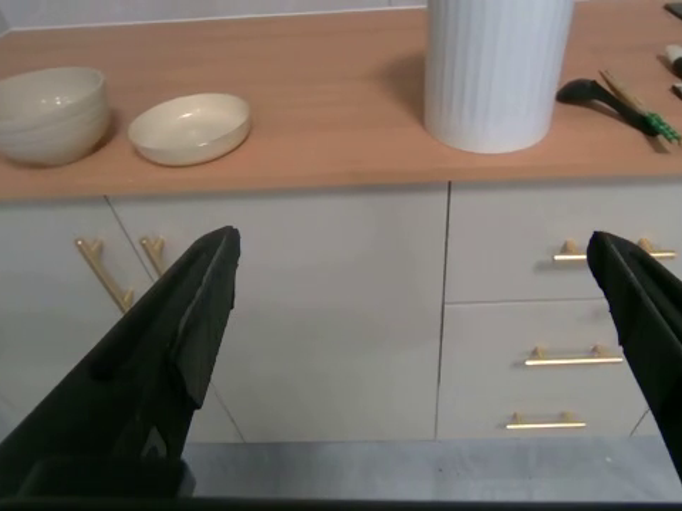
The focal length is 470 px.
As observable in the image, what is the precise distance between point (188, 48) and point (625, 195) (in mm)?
672

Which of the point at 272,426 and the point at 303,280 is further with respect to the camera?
the point at 272,426

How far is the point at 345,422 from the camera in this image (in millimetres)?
855

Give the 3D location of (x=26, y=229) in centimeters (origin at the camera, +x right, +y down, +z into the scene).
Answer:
(-35.2, -3.0, 55.6)

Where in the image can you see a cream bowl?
(33, 114)

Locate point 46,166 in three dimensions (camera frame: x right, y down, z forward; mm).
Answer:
(-302, -92, 507)

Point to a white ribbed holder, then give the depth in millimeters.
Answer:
(495,71), 395 millimeters

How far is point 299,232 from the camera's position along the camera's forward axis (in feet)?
1.732

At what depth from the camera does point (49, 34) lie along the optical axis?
89.6 centimetres

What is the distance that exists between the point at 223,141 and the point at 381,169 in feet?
0.524

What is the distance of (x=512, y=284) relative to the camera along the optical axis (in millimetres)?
565

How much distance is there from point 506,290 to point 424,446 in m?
0.523

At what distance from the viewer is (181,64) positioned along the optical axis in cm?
71.1

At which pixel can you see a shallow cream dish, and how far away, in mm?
(191, 127), 544 mm

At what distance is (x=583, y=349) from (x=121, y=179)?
2.075 feet

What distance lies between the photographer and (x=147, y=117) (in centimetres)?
53.2

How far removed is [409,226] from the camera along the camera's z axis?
1.670ft

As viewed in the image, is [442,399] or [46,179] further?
[442,399]

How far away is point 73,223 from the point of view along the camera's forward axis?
0.543 metres

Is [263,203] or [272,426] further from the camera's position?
[272,426]
